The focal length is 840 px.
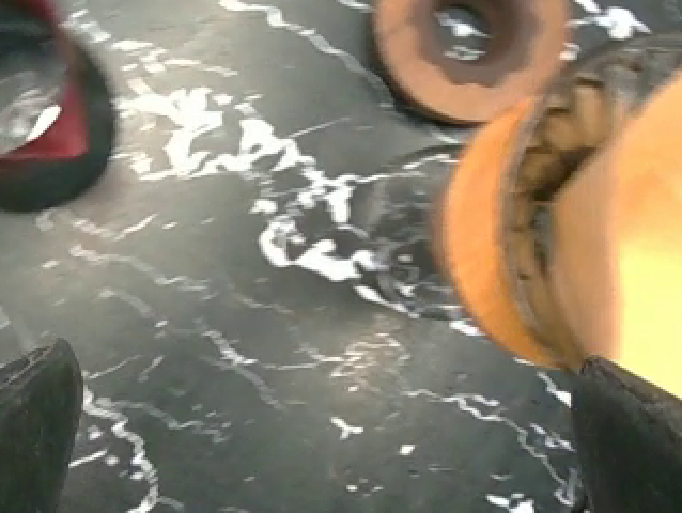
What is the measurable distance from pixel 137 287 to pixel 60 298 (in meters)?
0.036

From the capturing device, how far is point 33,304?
39.5 cm

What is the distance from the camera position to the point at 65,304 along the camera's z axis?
1.305ft

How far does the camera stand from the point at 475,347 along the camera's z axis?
1.447 feet

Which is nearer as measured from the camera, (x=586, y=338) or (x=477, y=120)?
(x=586, y=338)

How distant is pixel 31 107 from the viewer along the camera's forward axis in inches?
15.54

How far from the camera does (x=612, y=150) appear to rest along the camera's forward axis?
7.98 inches

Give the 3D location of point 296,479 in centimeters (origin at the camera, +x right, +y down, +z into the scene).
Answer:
(-2.3, 11.2, 42.1)

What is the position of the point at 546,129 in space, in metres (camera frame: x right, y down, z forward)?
(0.059, -0.036, 0.240)

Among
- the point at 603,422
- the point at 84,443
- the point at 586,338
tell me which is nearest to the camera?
the point at 603,422

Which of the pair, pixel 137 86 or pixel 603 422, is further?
pixel 137 86

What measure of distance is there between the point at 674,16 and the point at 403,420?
268 mm

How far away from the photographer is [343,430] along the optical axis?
42.6 cm

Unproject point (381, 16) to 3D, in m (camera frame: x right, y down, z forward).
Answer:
(0.019, -0.115, 0.404)

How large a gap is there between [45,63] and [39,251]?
3.52 inches

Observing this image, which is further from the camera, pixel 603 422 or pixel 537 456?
pixel 537 456

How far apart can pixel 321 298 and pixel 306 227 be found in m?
0.036

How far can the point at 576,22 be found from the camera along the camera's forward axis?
1.488ft

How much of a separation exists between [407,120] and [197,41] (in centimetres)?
11.2

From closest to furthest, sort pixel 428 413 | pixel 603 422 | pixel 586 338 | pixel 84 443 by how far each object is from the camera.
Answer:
pixel 603 422 → pixel 586 338 → pixel 84 443 → pixel 428 413

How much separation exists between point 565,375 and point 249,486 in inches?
6.98

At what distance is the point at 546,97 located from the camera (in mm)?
231

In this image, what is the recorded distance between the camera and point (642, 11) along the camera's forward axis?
0.462m
